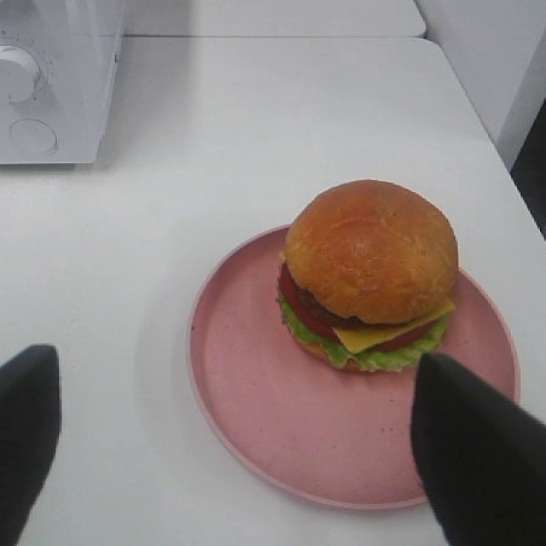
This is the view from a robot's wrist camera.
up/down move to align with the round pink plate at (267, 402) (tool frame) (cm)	15 down
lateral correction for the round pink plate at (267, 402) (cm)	2 right
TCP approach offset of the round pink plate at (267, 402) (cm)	20
